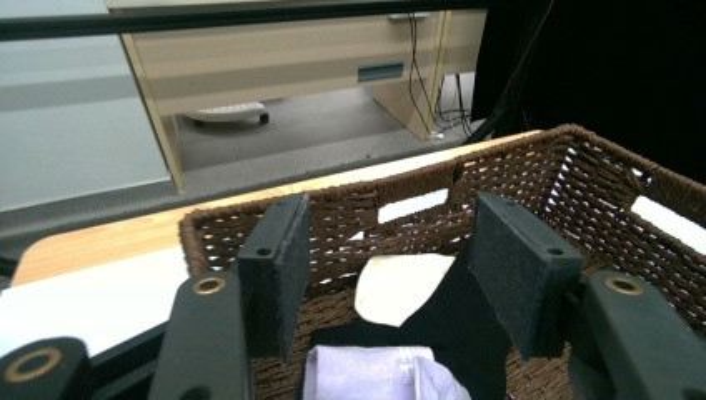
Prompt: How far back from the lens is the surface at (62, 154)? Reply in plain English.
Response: The scene depth at the surface at (62, 154) is 121.9cm.

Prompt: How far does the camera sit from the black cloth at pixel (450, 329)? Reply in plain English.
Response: The image puts the black cloth at pixel (450, 329) at a depth of 28.4cm.

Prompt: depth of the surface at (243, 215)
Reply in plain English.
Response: The camera is separated from the surface at (243, 215) by 26.1cm.

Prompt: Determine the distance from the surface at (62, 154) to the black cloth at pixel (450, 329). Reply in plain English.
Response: The direct distance between the surface at (62, 154) and the black cloth at pixel (450, 329) works out to 144.1cm.

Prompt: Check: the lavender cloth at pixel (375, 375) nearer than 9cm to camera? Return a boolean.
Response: false

